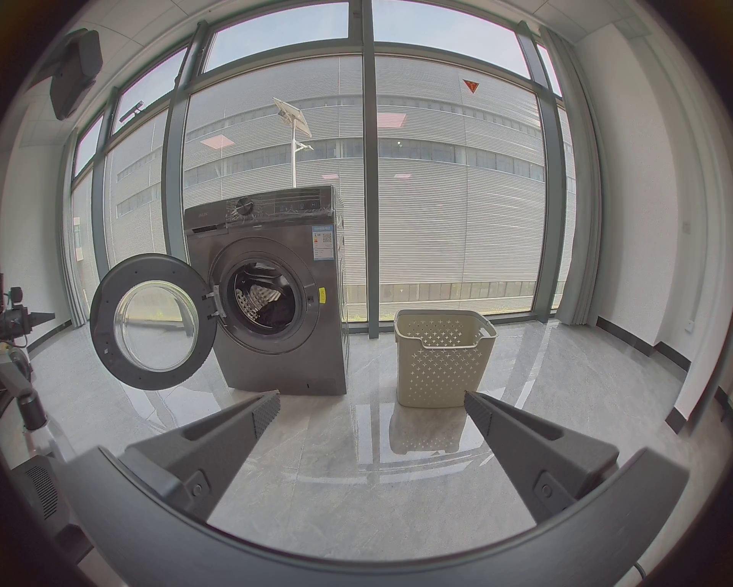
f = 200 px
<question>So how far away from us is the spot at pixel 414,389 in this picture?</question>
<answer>Around 0.699m</answer>
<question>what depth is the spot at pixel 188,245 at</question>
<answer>Around 0.574m</answer>
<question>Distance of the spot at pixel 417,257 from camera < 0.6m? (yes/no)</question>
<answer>No</answer>
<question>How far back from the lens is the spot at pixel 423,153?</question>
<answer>Around 1.041m</answer>
